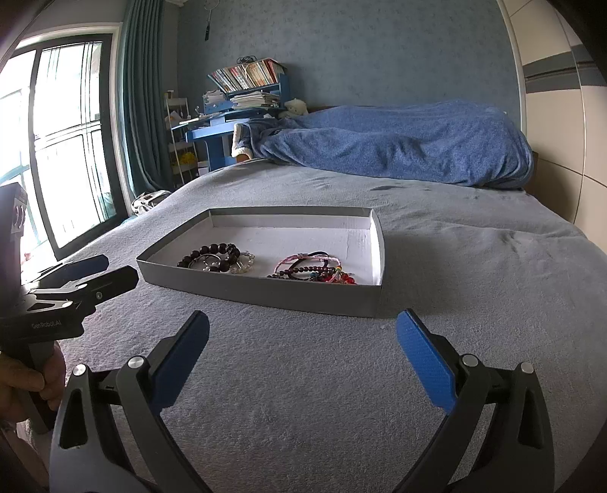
At what distance from the camera does the spot at (260, 223) appear?
39.1 cm
How far back from the lens is the shallow grey cardboard tray seen at (266, 294)?
21.0 cm
From the camera, how far is the spot at (341, 123)?
107.8 cm
Tell me the distance between the shallow grey cardboard tray seen at (266, 294) and the grey fleece bedspread seen at (474, 273).
25.2 cm
Kindly provide the distance between the spot at (260, 223) and the spot at (445, 112).
106.3 cm
Of the grey fleece bedspread seen at (474, 273) and the spot at (481, 138), is the latter farther from the camera? (yes/no)
Yes
